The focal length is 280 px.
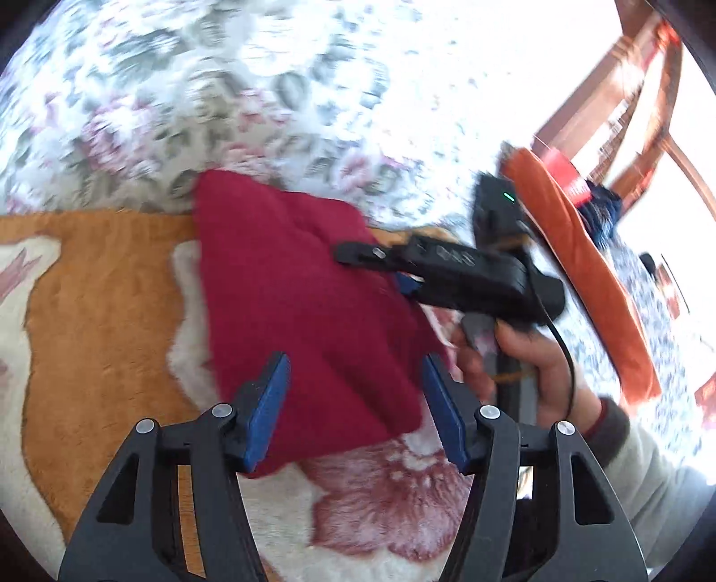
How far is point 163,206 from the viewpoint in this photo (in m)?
0.240

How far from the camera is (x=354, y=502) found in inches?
6.27

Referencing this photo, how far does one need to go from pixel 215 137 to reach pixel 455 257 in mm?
260

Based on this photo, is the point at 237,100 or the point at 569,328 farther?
the point at 569,328

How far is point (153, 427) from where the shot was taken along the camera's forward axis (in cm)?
6.1

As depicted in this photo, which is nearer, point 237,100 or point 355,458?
point 355,458

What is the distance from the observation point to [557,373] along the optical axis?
14.6 centimetres

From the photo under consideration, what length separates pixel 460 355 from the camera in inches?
7.47

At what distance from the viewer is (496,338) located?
0.172 metres

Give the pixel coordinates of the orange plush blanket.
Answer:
[103, 287]

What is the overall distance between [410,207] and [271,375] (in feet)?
1.332

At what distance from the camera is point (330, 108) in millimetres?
284

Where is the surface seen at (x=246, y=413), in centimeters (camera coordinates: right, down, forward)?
(-3.4, 3.8, 7.6)

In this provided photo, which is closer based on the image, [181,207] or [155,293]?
[155,293]

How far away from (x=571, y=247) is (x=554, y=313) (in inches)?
15.65

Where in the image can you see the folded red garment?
(304, 305)

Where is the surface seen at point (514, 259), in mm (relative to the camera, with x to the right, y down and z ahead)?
(101, -21, 153)

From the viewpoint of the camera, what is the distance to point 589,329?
40.4 cm

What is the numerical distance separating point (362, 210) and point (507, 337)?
298 millimetres
